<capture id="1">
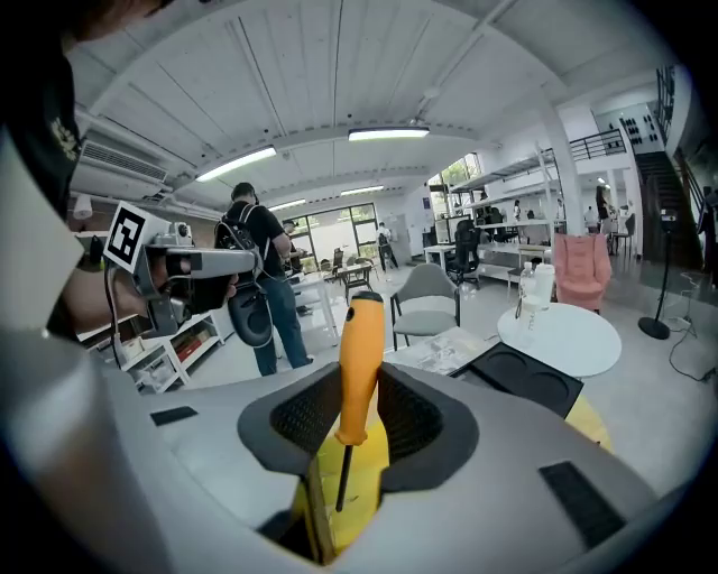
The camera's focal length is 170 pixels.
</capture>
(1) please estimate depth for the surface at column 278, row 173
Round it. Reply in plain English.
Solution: Relative to the camera, the surface at column 278, row 173 sits at a depth of 10 feet.
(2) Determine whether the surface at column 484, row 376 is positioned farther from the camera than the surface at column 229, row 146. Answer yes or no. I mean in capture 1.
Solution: No
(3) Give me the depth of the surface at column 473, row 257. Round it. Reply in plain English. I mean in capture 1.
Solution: Seen from the camera, the surface at column 473, row 257 lies at a depth of 8 feet.
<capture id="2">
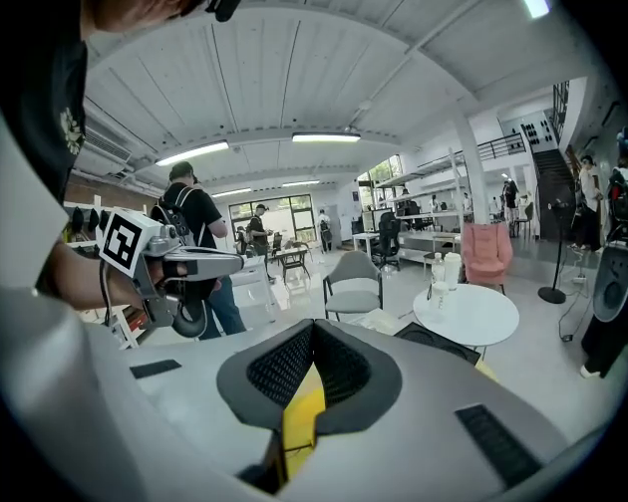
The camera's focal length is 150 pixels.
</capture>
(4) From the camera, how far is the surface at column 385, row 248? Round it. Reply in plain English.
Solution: The z-distance from the camera to the surface at column 385, row 248 is 9 feet.
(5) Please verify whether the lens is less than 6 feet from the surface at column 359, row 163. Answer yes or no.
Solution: No
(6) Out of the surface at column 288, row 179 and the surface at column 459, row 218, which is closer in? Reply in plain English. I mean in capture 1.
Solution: Of the surface at column 288, row 179 and the surface at column 459, row 218, the one in front from the camera's view is the surface at column 459, row 218.
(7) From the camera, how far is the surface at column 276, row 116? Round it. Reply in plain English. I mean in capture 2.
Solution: The image puts the surface at column 276, row 116 at a depth of 6 feet.
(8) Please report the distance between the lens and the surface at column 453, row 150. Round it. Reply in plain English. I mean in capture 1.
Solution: From the lens, the surface at column 453, row 150 is about 10 feet away.
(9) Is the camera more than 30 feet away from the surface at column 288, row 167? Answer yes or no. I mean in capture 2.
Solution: No
